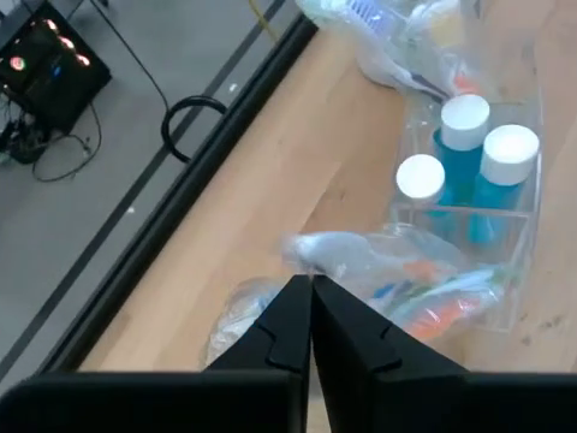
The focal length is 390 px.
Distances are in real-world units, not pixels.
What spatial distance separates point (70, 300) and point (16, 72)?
1191 millimetres

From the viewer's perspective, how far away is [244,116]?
37.7 cm

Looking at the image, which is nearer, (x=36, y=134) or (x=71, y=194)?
(x=71, y=194)

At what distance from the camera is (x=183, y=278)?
1.068ft

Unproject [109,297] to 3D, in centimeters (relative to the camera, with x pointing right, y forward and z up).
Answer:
(-15.2, 32.2, -6.9)

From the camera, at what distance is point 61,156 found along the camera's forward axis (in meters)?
2.001

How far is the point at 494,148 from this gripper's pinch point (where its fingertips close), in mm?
127

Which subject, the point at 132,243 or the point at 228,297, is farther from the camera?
the point at 132,243

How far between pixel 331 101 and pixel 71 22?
10.053ft

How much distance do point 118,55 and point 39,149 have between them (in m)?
0.722

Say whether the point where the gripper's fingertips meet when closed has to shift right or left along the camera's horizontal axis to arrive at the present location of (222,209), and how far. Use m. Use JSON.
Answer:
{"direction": "left", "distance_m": 0.064}

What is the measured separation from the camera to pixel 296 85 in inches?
15.29

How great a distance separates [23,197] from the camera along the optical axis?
197.0cm

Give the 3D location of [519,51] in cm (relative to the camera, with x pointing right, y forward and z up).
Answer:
(18.5, 31.9, 13.2)

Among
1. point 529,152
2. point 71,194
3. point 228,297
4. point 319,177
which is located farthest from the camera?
point 71,194

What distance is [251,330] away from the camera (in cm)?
7.3

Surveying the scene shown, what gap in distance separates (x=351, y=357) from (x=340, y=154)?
275 millimetres

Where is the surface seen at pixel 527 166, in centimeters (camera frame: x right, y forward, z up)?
(10.8, 18.0, 2.2)

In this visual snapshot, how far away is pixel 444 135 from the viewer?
203 millimetres

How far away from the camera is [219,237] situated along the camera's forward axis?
1.092ft

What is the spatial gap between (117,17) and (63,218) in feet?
5.047

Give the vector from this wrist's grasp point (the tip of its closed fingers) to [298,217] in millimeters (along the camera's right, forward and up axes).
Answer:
(3, 207, 20)

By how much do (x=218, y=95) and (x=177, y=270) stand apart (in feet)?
5.244

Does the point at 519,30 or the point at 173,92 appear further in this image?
the point at 173,92

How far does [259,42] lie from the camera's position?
1.882 m

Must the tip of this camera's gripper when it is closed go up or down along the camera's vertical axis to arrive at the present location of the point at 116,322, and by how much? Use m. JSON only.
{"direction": "down", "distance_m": 0.072}

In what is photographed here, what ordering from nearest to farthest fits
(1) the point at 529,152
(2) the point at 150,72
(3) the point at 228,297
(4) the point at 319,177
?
(1) the point at 529,152
(3) the point at 228,297
(4) the point at 319,177
(2) the point at 150,72
